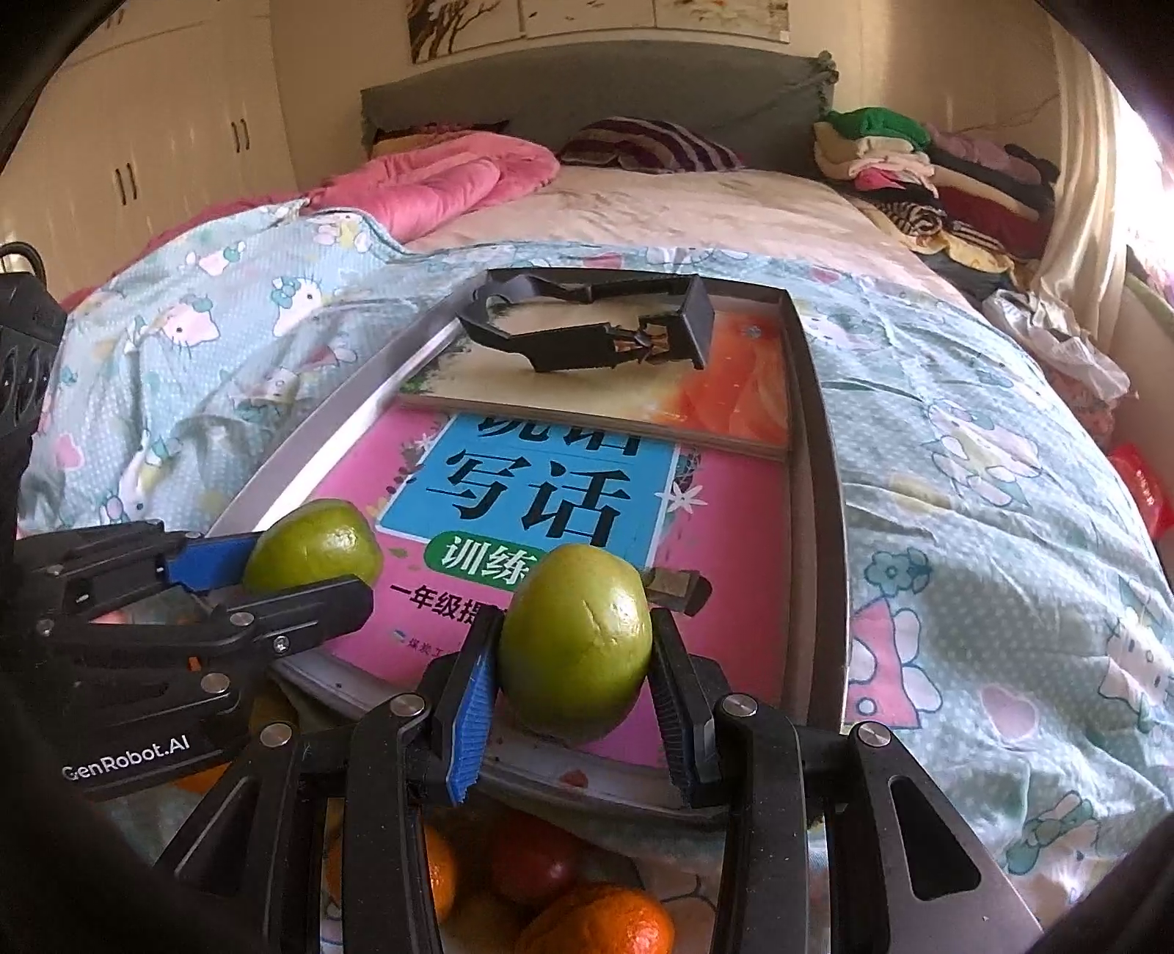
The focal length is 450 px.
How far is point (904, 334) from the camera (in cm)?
29.0
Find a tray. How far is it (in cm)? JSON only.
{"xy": [332, 455], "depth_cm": 20.9}
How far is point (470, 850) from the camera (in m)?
0.10
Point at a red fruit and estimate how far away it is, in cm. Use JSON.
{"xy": [536, 859], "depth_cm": 8.9}
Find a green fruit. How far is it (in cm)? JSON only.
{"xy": [577, 634], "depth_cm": 9.5}
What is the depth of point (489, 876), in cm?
9.1
